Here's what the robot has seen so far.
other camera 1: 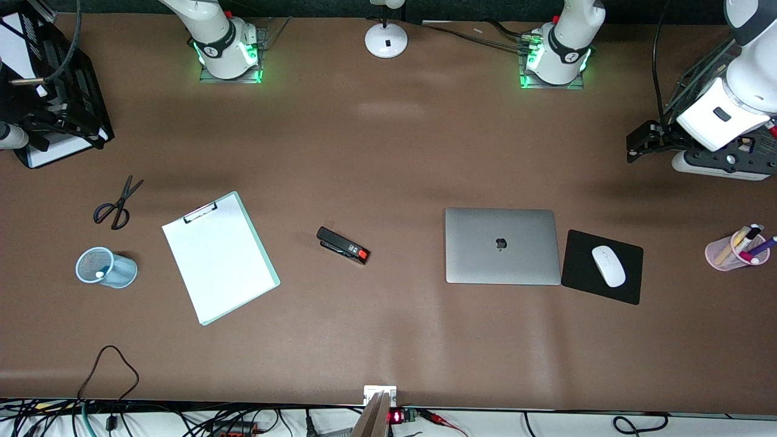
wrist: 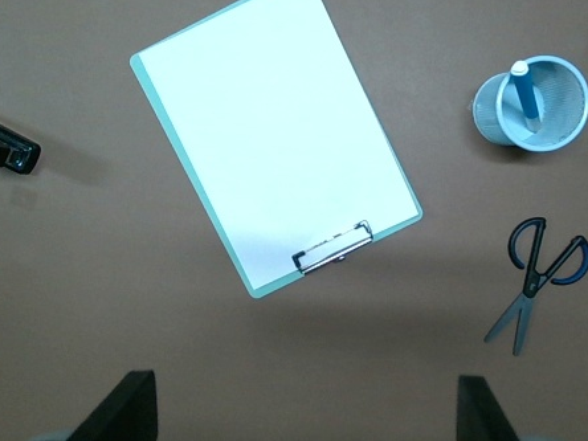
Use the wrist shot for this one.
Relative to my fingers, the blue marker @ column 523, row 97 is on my right.
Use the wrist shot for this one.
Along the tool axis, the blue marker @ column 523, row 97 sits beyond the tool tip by 35.3 cm.
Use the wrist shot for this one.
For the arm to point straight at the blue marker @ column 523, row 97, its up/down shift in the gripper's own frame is 12.1 cm up.
